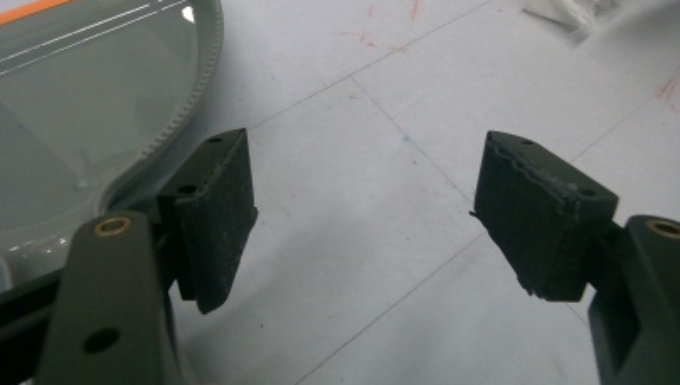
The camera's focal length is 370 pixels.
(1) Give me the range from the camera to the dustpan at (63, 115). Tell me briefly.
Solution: That's 15.8 cm.
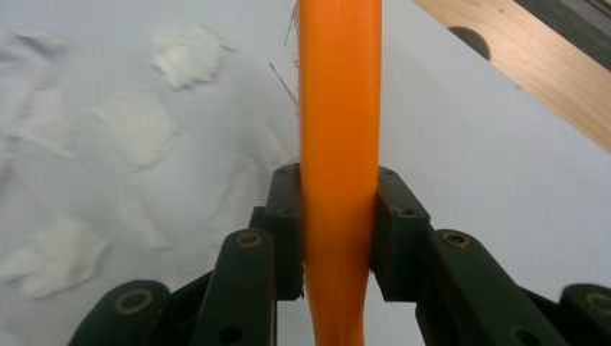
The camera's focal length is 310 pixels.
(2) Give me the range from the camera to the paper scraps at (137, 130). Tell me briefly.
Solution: That's 20.2 cm.
